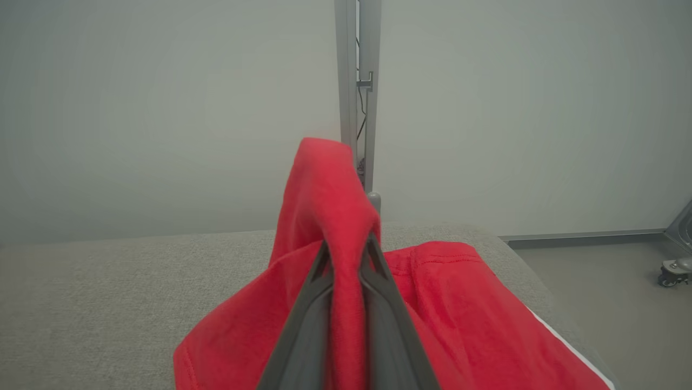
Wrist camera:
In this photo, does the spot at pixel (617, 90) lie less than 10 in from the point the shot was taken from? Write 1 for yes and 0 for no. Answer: 0
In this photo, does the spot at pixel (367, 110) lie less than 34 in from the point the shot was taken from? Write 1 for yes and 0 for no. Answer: 1
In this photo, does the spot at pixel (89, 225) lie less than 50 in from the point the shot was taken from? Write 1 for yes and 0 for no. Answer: 1
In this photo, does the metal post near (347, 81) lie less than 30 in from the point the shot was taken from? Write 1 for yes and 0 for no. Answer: 1
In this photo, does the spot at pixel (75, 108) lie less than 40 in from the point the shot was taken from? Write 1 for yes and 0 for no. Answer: 1
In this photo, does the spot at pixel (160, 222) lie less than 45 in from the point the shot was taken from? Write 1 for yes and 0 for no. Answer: 1
